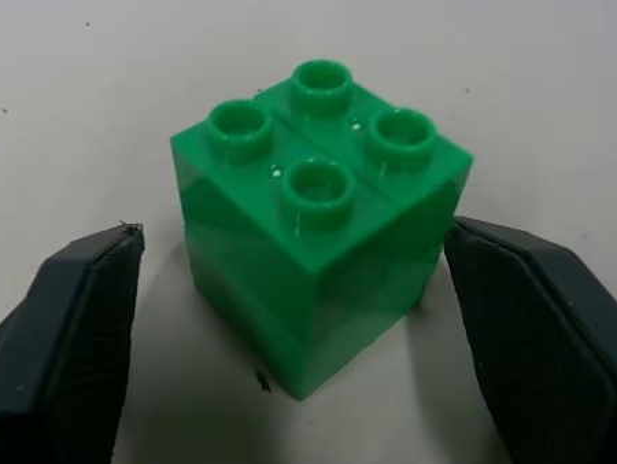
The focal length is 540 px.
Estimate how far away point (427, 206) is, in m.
0.08
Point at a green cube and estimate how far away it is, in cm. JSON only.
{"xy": [318, 229], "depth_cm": 7.2}
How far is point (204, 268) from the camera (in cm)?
9.6
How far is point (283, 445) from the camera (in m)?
0.09
